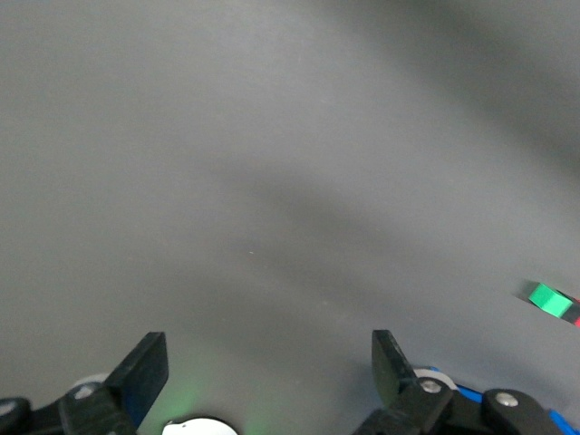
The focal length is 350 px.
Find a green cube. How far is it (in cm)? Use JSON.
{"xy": [548, 299], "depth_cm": 58.8}
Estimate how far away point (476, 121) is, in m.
0.517
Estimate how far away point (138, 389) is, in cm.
12.4
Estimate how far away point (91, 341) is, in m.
0.658
